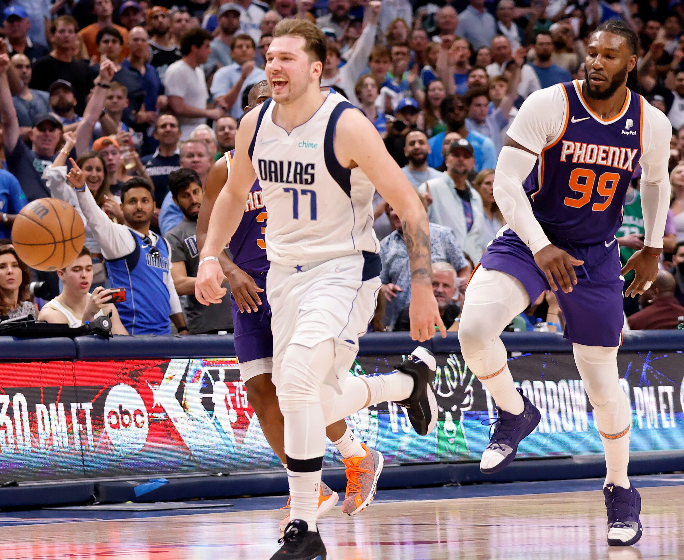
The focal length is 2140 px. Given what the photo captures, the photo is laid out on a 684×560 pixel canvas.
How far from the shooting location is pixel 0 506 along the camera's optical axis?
48.9ft

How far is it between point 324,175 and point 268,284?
0.76 meters

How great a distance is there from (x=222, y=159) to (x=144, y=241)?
5820mm

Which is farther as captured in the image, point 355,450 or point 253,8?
point 253,8

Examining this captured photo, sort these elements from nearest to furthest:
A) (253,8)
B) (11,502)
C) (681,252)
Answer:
1. (11,502)
2. (681,252)
3. (253,8)

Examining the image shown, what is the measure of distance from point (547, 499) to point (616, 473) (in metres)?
4.06

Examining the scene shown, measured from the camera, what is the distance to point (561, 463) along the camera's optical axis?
60.5ft

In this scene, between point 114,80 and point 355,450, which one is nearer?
point 355,450

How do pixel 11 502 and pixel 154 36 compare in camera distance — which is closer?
pixel 11 502

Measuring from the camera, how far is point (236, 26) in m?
28.5

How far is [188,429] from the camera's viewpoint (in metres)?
16.0

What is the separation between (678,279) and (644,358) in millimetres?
4187

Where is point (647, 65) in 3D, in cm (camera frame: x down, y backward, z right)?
(-330, -3306, 472)

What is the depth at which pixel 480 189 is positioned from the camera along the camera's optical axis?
2361cm

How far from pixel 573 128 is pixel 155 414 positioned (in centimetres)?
583

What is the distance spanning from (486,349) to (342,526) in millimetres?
1940

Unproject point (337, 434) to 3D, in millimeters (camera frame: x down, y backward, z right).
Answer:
(859, -11881, -24)

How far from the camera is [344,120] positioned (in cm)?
952

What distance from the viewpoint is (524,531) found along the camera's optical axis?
36.7 ft

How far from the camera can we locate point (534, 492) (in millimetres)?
16509

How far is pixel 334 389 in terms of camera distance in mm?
9819

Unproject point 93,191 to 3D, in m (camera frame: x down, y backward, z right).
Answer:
(-0.79, -19.18, -2.23)

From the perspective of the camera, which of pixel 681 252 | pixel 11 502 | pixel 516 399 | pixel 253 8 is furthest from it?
pixel 253 8
